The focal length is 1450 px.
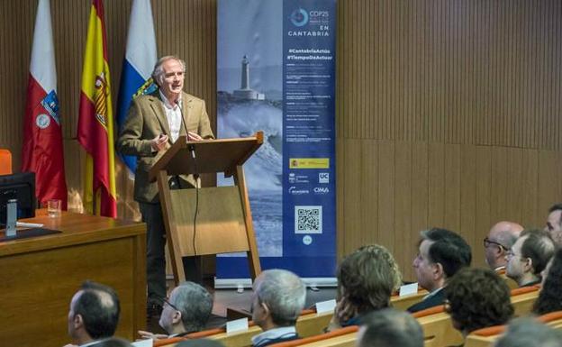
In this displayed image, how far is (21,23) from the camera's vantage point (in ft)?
34.8

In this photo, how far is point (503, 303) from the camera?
4.41 m

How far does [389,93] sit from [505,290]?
6.54 meters

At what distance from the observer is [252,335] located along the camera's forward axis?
5.16m

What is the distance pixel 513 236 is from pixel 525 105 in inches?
165

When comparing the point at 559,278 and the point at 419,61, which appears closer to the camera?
the point at 559,278

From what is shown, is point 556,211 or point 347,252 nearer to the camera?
point 556,211

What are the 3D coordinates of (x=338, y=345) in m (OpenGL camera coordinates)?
(0.17, -0.51, -4.28)

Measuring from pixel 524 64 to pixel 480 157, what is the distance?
30.5 inches

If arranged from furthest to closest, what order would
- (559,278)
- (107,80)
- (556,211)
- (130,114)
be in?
(107,80) > (130,114) > (556,211) > (559,278)

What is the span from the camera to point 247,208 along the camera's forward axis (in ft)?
26.8

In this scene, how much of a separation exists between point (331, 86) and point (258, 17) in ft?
2.41

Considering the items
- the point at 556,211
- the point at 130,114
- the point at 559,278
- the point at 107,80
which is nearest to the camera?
the point at 559,278

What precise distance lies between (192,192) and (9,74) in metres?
3.02

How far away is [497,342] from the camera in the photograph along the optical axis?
3.07 m

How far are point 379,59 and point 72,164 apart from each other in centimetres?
243

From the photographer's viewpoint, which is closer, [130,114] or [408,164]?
[130,114]

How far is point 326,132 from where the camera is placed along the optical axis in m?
10.5

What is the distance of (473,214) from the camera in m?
11.0

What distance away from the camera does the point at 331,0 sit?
1049 centimetres

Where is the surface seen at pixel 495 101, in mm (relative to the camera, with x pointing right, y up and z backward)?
(1621, 544, -10913)

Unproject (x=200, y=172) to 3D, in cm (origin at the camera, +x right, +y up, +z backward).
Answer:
(-45, 0, -802)

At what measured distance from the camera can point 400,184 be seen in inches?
434
